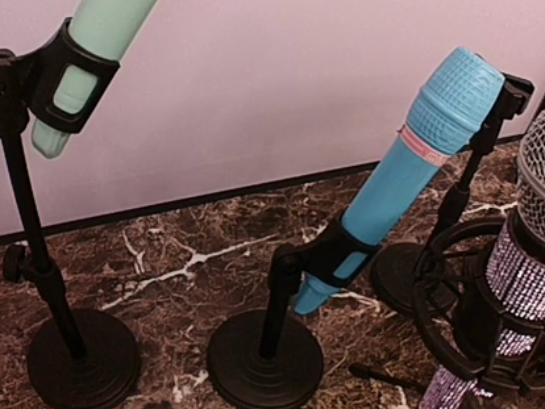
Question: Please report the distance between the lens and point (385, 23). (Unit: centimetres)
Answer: 55.0 centimetres

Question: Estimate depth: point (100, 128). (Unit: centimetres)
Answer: 48.3 centimetres

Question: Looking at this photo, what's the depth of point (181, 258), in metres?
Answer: 0.510 metres

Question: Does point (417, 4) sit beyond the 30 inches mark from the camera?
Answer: no

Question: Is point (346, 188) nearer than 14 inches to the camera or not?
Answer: no

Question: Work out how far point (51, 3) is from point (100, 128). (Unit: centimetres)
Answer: 15.5 centimetres

